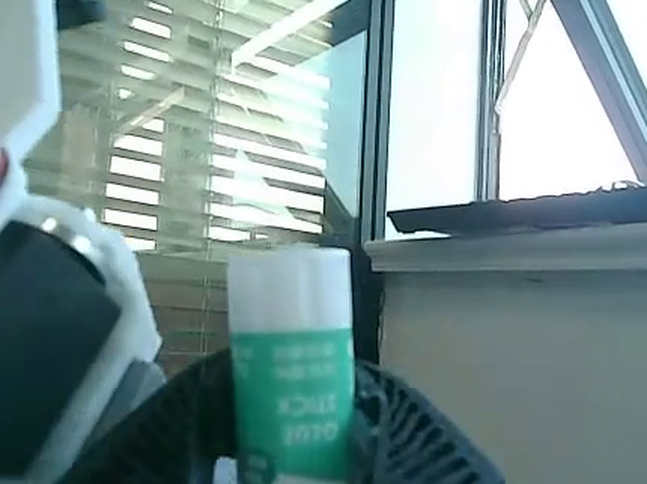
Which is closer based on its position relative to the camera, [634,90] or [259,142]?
[259,142]

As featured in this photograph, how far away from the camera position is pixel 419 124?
822 mm

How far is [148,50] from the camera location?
2.214 feet

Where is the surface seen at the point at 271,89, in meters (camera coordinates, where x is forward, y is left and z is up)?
(0.743, 0.057, 0.167)

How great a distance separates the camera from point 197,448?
0.10 meters

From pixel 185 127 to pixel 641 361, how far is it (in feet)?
1.53

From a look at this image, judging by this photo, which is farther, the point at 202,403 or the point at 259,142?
the point at 259,142

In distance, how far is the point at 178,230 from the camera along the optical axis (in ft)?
2.21

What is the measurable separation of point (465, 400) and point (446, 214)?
170mm

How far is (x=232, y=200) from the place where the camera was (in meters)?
0.71

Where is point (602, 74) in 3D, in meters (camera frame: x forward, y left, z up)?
(0.991, -0.407, 0.245)

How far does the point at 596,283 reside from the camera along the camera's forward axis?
504mm

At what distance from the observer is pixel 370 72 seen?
786mm

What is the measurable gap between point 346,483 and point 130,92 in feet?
2.00

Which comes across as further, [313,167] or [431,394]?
[313,167]

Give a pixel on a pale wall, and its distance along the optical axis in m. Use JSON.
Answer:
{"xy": [584, 441], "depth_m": 0.507}

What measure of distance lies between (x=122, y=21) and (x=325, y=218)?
289 mm

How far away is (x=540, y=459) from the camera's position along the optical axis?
1.768ft
